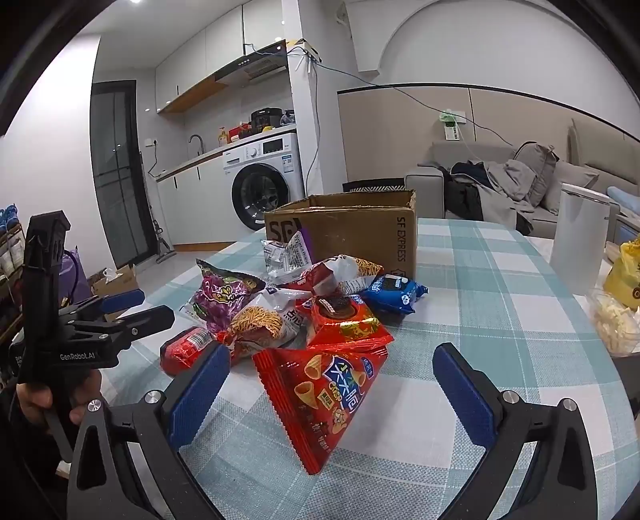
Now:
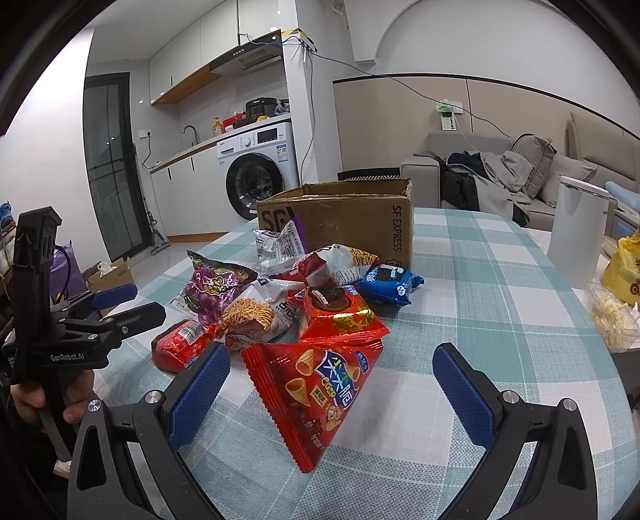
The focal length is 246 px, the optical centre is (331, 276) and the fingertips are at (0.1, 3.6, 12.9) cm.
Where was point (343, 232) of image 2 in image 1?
[349, 243]
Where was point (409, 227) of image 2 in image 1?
[413, 238]
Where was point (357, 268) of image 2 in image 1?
[362, 278]
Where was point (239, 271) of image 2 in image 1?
[247, 280]
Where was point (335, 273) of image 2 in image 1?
[341, 283]
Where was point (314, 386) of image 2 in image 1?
[321, 390]
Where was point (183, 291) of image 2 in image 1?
[192, 299]
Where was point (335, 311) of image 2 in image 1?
[342, 318]
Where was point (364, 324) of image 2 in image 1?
[369, 331]
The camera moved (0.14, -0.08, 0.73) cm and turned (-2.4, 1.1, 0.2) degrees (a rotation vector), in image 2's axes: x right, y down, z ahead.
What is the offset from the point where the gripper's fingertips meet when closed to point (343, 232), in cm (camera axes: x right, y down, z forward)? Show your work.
In image 1: (349, 243)
Lens distortion: small
Corrected for the turn = (349, 243) rotated by (2.4, -1.1, -0.2) degrees = (344, 232)
Shift in x = 344 - 343 = 1 px, too small to triangulate
Estimated depth ≈ 27.6 cm
Right of the camera = (x - centre x) · depth / focal length = (343 - 331) · 27.6 / 246 = 1.3 cm
Down from the camera = (y - centre y) · depth / focal length = (232 - 276) · 27.6 / 246 = -4.9 cm
From the fingertips = (right, down, depth) - fingertips = (1.3, -4.9, 27.6) - (0.1, 3.6, 12.9) = (1.2, -8.5, 14.7) cm
Between the fingers? no
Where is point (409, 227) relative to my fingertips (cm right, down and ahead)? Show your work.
In image 1: (413, 238)
Lens distortion: small
Corrected for the turn = (413, 238) rotated by (2.4, -1.1, -0.2) degrees = (408, 227)
Shift in x = 408 - 409 = -1 px, too small to triangulate
Estimated depth ≈ 24.4 cm
Right of the camera ≈ 8.2 cm
Down from the camera ≈ -5.1 cm
From the fingertips = (right, down, depth) - fingertips = (8.2, -5.1, 24.4) - (0.1, 3.6, 12.9) = (8.1, -8.7, 11.5) cm
Between the fingers? no
